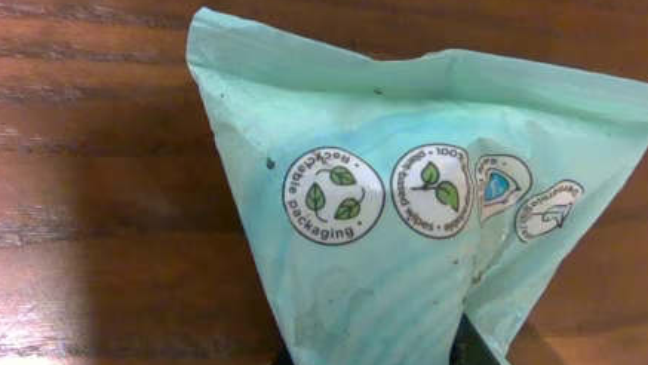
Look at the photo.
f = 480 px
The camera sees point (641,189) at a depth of 12.5 centimeters.
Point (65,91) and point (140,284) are 3.7 centimeters apart.
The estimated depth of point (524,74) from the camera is 10.1 centimeters.
